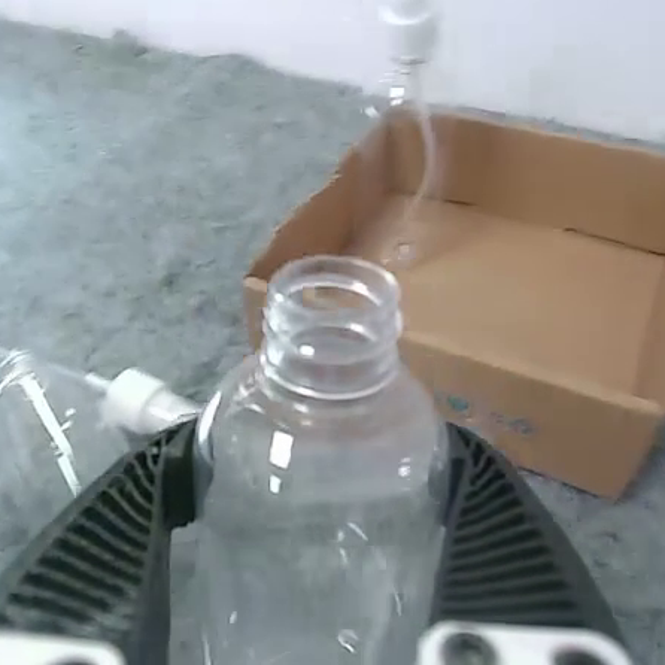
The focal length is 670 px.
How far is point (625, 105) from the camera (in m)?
0.47
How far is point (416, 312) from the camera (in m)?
0.36
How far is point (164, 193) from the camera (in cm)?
44.2
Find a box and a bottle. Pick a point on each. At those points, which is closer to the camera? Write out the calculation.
Box: pixel (547, 288), depth: about 36.8 cm
Bottle: pixel (322, 462), depth: about 11.7 cm
Compare the depths: 11.7 < 36.8
Closer to the camera: bottle
